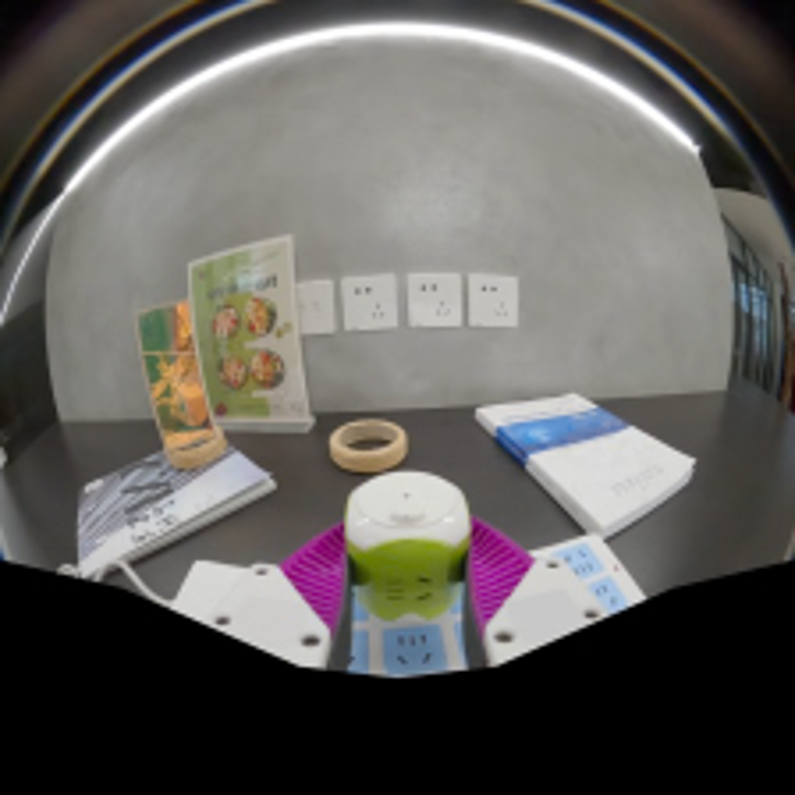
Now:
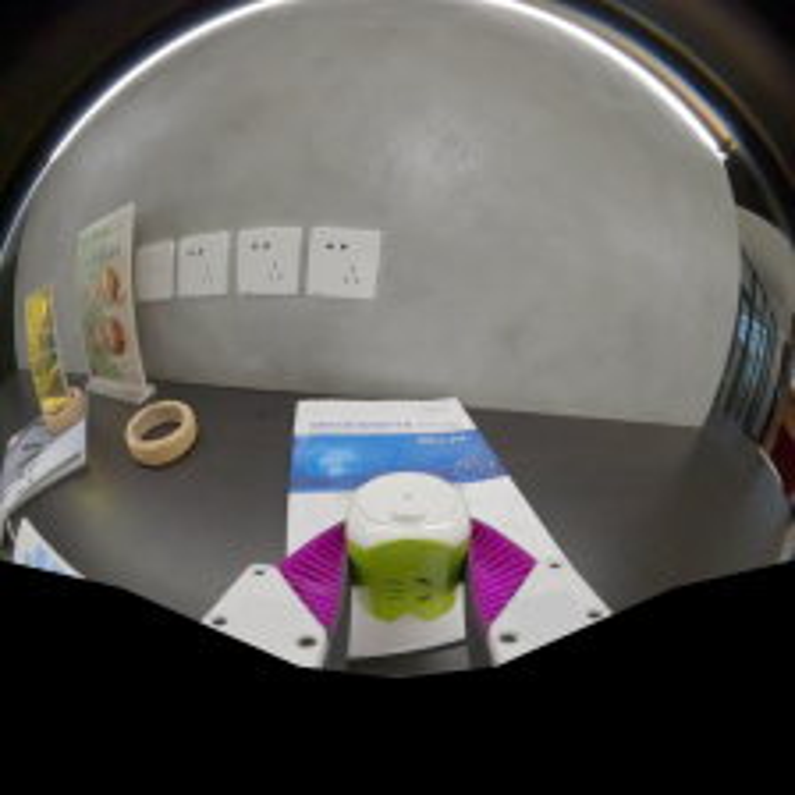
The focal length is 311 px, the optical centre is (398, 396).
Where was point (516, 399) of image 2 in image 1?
[606, 389]
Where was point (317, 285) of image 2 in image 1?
[478, 318]
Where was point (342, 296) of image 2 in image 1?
[494, 325]
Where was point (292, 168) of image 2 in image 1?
[444, 225]
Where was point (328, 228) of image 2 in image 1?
[480, 275]
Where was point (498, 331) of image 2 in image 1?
[592, 341]
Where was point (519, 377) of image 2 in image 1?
[607, 372]
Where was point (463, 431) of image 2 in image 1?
[592, 409]
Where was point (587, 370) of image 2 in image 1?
[645, 360]
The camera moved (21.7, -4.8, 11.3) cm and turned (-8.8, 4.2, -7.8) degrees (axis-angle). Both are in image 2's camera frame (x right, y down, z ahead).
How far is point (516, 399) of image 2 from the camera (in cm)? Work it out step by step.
Same point in image 1: (606, 389)
Lens distortion: too large to triangulate
Depth ≈ 45.7 cm
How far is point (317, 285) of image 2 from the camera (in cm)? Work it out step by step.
Same point in image 1: (478, 318)
Lens distortion: too large to triangulate
Depth ≈ 36.6 cm
